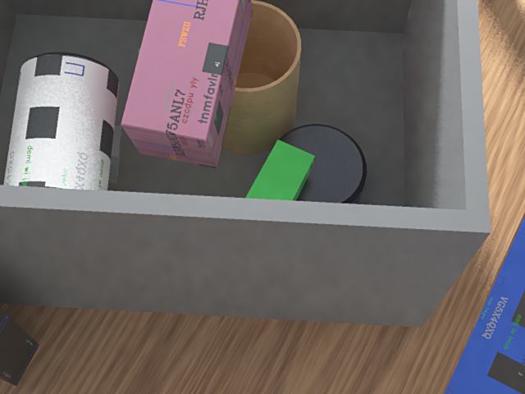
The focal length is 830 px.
1. camera to the can located at [63, 123] distance pls
Roughly 58.8cm.
2. Estimate depth: the spot at [120, 257].
Roughly 56.2cm.
3. Looking at this photo, what's the depth of the spot at [133, 306]?
Roughly 67.6cm.
4. Figure out the depth difference between the spot at [264, 23] and the closer spot at [135, 256]
Roughly 13.7cm.
5. How far back from the lens is the spot at [189, 226]?
Roughly 50.1cm.
6. So how far away from us is the spot at [153, 211] in this picture?
Roughly 48.7cm.
7. Range to the spot at [195, 238]?
Roughly 52.0cm.
